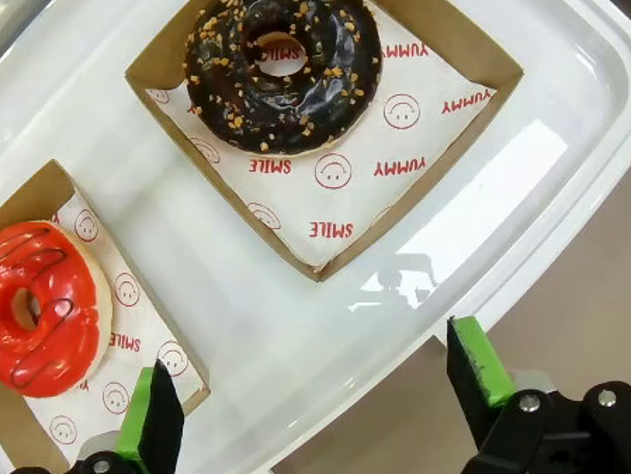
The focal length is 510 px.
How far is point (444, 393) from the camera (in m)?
0.222
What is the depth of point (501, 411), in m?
0.084
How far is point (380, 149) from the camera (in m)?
0.235
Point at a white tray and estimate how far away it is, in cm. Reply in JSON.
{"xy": [293, 349], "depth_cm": 23.4}
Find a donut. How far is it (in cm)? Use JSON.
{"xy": [262, 113], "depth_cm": 22.4}
